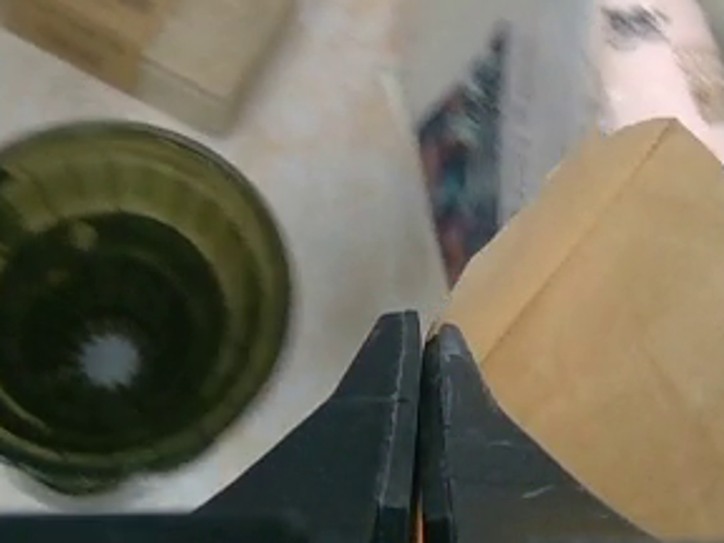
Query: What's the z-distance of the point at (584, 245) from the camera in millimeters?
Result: About 158 mm
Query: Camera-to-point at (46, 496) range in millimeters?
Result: About 450 mm
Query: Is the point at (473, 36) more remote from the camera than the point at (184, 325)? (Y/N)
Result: Y
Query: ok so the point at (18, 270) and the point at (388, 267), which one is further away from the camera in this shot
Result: The point at (388, 267)
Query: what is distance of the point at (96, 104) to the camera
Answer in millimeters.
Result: About 518 mm
